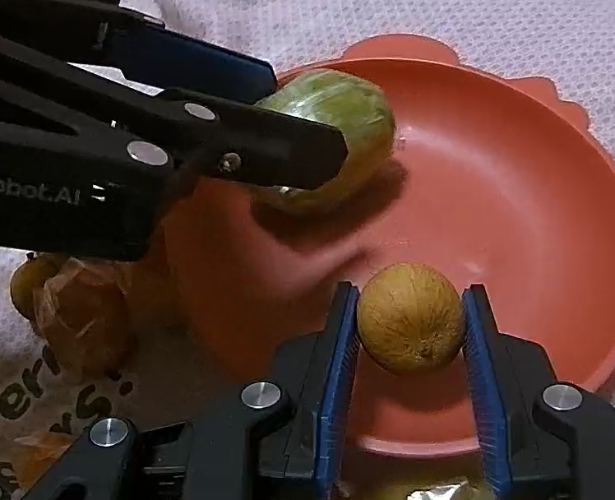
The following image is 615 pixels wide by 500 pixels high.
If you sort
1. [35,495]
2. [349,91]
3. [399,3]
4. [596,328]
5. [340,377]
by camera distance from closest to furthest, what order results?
1. [35,495]
2. [340,377]
3. [596,328]
4. [349,91]
5. [399,3]

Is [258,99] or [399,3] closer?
[258,99]

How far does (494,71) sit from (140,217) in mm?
163

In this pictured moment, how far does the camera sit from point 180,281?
5.50 inches

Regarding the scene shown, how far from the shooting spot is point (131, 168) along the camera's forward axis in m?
0.073

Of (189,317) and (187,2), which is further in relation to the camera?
(187,2)

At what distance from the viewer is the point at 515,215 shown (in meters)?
0.154

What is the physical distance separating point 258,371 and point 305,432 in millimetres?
51

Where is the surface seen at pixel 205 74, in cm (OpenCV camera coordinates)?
(-3.5, -5.6, 15.6)

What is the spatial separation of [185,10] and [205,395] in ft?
0.596

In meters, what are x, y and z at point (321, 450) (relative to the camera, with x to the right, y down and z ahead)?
(0.001, 0.032, 0.077)

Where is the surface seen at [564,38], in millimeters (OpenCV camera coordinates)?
(110, -91, 184)

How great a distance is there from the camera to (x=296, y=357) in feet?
0.318

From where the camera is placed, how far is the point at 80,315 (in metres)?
0.156

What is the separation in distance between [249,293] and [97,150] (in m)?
0.093

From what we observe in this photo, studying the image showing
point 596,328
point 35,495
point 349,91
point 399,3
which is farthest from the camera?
point 399,3

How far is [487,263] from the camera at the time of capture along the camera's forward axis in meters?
0.150

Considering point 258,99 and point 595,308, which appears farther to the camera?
point 258,99

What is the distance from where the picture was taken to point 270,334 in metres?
0.148

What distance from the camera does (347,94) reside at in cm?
15.7

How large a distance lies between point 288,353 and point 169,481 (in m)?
0.035

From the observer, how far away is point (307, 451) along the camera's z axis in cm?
7.6

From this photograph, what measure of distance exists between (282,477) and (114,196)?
0.162ft
